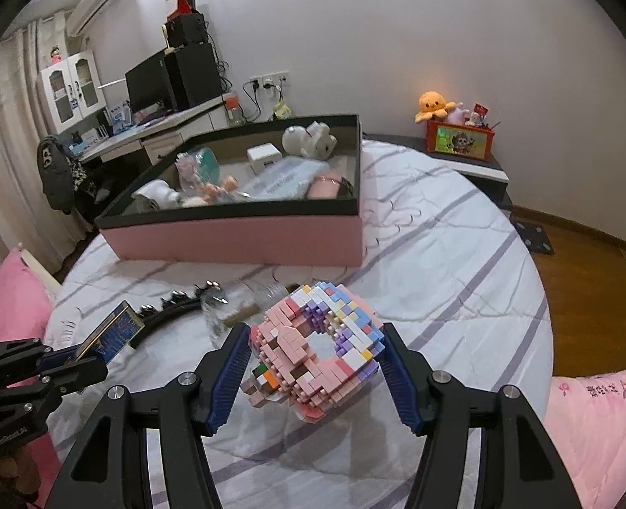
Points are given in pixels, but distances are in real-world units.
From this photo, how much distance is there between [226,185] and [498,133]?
1454 millimetres

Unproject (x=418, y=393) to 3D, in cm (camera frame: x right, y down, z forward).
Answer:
(3.3, 4.3, 6.6)

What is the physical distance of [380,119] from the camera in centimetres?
121.5

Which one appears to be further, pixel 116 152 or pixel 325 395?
pixel 116 152

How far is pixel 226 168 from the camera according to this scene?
36.2cm

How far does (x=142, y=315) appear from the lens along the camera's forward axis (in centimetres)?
16.9

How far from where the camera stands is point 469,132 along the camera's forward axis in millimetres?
916

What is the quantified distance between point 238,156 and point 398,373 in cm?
38.8

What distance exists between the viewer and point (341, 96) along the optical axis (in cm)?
118.7

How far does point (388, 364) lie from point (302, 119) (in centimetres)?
34.2

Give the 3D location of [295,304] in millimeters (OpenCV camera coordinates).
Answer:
(-7, 21, 107)

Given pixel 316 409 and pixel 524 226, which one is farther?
pixel 524 226

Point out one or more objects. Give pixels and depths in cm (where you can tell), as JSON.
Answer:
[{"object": "white charger block", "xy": [264, 156], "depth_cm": 31.5}, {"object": "white plush toy", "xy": [310, 141], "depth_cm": 30.4}, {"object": "pastel brick-built ring model", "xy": [317, 349]}]

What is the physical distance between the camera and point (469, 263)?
17.7cm

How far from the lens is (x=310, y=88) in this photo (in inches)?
47.14

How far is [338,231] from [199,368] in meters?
0.12

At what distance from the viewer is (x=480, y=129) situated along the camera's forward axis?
88.3cm
